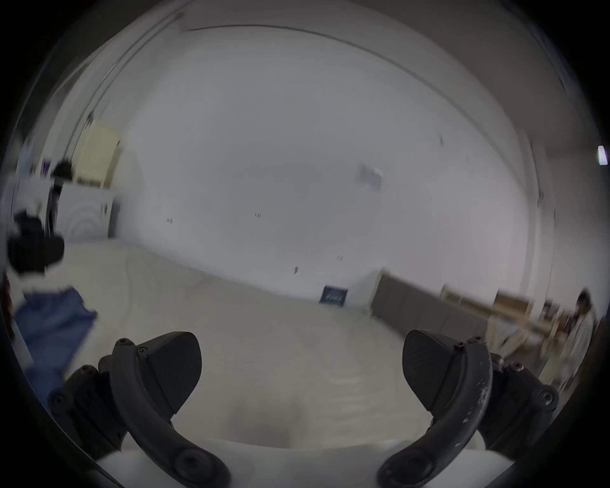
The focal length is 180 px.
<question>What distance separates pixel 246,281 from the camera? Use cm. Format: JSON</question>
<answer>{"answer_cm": 114.4}</answer>
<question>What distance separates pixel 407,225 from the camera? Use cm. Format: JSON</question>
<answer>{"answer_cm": 128.8}</answer>
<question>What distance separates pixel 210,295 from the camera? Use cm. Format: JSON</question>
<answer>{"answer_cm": 79.4}</answer>
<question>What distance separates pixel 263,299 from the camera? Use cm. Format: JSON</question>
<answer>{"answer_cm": 96.6}</answer>
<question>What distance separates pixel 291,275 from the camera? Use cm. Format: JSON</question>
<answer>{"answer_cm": 118.8}</answer>
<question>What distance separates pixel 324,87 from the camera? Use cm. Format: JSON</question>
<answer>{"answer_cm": 111.4}</answer>
